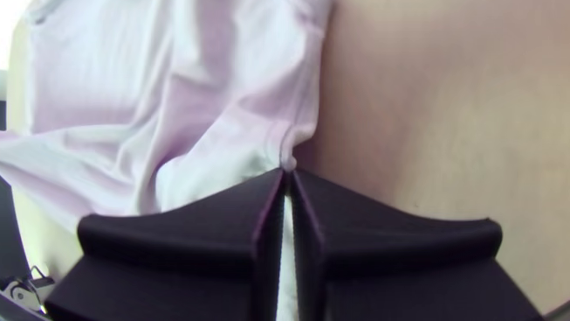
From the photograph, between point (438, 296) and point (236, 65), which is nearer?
point (438, 296)

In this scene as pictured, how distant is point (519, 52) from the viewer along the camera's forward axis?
4.85 inches

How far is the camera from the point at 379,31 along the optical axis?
0.158 m

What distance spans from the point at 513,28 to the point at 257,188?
0.163m

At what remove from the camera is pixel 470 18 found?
13.3 centimetres

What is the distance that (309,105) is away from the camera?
0.169m

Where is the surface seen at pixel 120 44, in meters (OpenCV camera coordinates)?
(-0.170, -0.111, 0.257)

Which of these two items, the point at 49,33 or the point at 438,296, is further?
the point at 49,33

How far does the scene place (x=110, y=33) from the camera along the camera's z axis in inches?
10.45

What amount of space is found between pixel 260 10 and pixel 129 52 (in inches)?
6.04

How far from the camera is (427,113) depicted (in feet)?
0.501

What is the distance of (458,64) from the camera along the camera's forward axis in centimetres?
14.1

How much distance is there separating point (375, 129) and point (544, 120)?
0.341 ft

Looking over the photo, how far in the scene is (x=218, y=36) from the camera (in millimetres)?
191

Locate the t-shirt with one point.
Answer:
[222, 116]

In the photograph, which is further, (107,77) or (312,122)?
(107,77)

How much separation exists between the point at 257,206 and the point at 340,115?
0.119 metres

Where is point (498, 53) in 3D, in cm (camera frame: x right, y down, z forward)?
(12.1, -5.3, 12.9)
